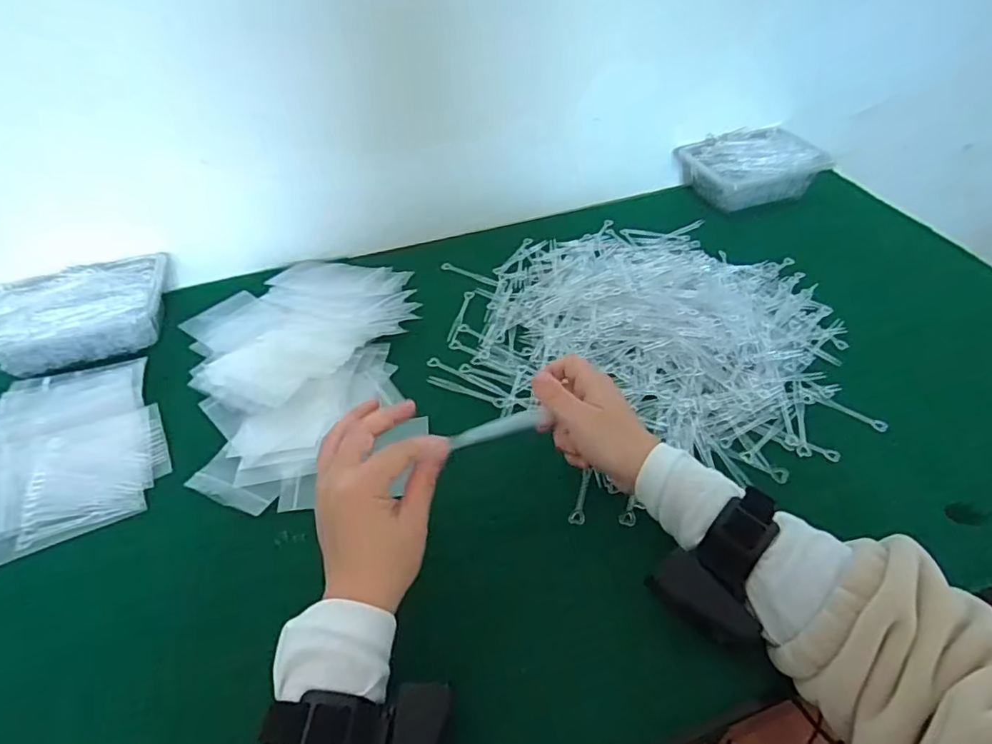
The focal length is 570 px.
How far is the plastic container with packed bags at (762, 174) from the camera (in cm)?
78.8
